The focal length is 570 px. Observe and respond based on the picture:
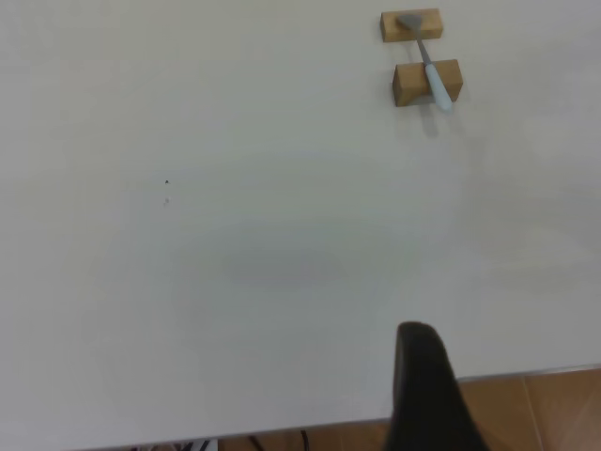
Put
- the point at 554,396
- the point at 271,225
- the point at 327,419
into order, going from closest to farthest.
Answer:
the point at 327,419 < the point at 271,225 < the point at 554,396

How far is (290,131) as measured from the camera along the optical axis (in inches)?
20.91

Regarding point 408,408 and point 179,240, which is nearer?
point 408,408

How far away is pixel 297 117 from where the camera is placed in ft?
1.765

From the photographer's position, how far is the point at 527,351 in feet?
1.435

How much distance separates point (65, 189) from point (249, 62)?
8.30 inches

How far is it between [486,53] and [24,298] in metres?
0.473

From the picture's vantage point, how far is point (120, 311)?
0.457 metres

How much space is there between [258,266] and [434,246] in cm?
14.6

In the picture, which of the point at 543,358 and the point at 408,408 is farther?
the point at 543,358

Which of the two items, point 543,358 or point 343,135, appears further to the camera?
point 343,135

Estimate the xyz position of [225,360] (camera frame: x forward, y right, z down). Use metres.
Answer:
(0.439, -0.062, 0.097)

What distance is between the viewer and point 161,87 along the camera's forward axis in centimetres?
55.6

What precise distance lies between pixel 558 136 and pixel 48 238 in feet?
1.488

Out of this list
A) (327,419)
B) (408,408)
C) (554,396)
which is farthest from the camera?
(554,396)

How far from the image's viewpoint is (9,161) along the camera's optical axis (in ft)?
1.712

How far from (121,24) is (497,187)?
0.405 metres

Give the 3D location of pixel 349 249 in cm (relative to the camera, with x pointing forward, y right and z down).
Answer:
(47.7, 3.6, 1.4)

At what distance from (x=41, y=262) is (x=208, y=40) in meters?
0.269

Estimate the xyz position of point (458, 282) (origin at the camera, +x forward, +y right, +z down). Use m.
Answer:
(0.463, 0.122, 0.040)

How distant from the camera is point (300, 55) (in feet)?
1.872

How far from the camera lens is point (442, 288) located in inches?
18.12

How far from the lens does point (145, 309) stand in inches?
18.00
